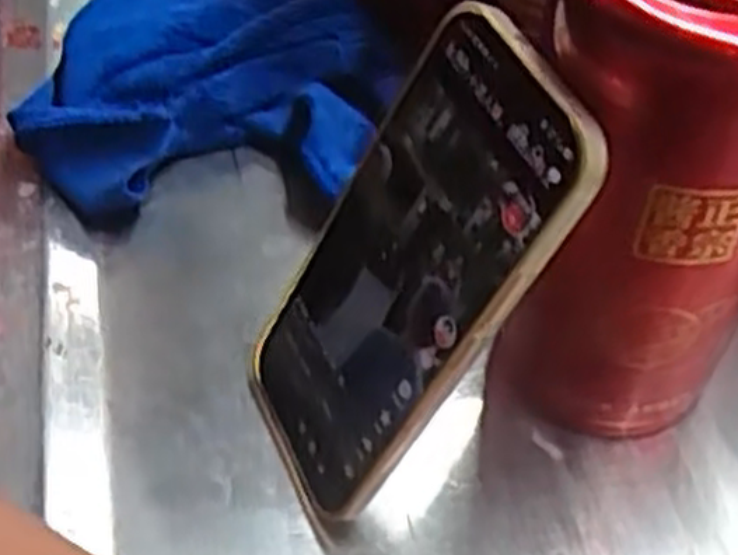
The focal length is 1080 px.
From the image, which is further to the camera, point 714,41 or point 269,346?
point 269,346

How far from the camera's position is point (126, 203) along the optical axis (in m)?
0.427

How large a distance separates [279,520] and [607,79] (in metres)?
0.178

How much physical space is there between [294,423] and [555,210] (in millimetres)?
134

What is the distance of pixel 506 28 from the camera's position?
29.1 cm

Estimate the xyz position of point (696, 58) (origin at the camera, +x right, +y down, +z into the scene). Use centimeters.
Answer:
(8.0, -5.3, 26.1)

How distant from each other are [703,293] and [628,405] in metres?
0.060

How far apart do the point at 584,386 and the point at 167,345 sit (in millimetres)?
153

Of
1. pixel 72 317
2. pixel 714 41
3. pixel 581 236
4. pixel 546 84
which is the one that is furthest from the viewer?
pixel 72 317

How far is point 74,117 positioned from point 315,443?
0.169m

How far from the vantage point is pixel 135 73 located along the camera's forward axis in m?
0.452

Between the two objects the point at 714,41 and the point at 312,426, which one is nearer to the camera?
the point at 714,41

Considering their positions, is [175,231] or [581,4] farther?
[175,231]

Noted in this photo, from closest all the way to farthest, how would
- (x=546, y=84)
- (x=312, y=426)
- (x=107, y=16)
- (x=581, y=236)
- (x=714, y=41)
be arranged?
1. (x=714, y=41)
2. (x=546, y=84)
3. (x=581, y=236)
4. (x=312, y=426)
5. (x=107, y=16)

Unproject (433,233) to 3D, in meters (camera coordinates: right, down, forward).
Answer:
(0.019, -0.013, 0.312)

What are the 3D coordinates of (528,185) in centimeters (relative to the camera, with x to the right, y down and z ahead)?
(4.2, -2.4, 28.2)

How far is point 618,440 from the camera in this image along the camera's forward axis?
1.245ft

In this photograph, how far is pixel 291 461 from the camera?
14.37 inches

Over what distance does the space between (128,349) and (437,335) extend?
140mm

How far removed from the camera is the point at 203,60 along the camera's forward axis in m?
0.454

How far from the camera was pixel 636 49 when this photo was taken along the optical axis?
26.9cm

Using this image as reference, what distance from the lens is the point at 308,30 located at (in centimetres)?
46.1

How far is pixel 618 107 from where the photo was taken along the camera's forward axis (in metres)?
0.286
